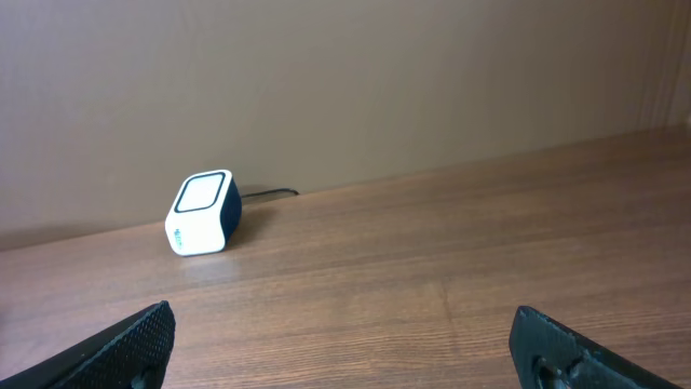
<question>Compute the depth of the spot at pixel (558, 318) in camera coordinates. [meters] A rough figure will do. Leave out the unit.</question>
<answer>0.30</answer>
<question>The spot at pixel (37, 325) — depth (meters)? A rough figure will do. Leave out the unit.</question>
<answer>0.45</answer>
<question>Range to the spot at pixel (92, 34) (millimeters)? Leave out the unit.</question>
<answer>536</answer>
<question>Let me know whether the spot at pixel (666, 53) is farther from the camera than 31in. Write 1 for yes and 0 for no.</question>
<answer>0</answer>
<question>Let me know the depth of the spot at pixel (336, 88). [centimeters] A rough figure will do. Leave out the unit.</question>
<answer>57</answer>
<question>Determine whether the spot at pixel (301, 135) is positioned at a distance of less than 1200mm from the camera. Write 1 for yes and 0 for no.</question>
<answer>1</answer>
